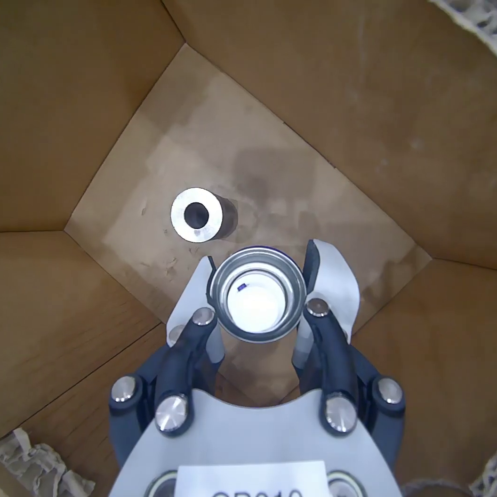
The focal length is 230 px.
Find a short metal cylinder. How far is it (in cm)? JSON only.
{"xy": [202, 220], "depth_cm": 16.8}
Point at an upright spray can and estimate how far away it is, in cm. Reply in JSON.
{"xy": [256, 296], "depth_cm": 9.2}
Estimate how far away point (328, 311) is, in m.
0.08
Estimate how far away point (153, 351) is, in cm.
19.6
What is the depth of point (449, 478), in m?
0.08
